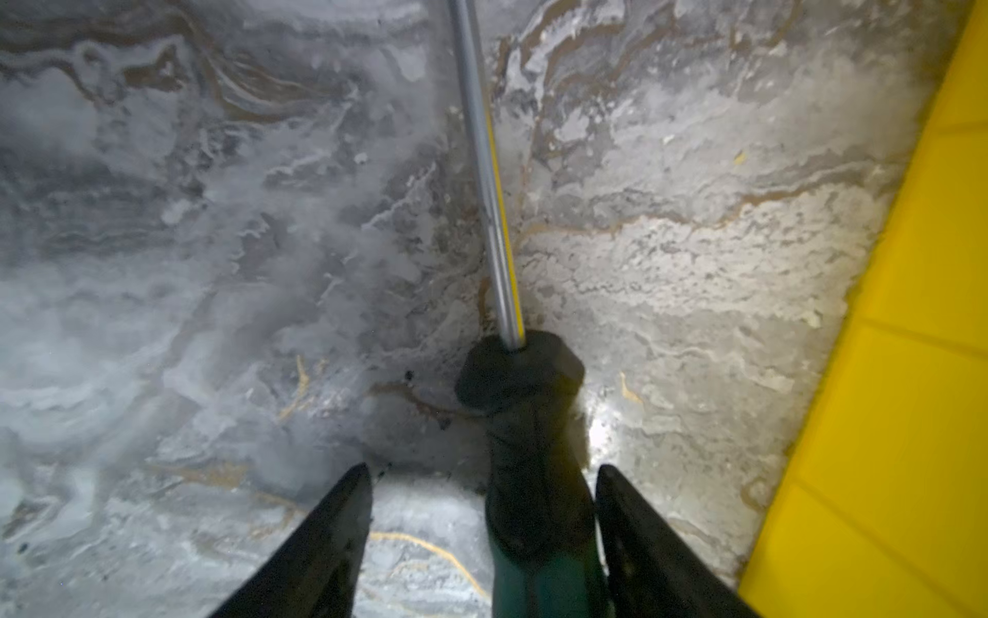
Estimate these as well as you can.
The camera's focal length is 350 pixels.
> If you spun the picture half a turn, which of the screwdriver located at 536,573 or the shaft located at 506,327 would sit higher in the frame?
the screwdriver
> A horizontal line sweeps up the photo from the bottom edge. Which of the shaft located at 506,327 or the screwdriver located at 536,573 does it touch first?
the screwdriver
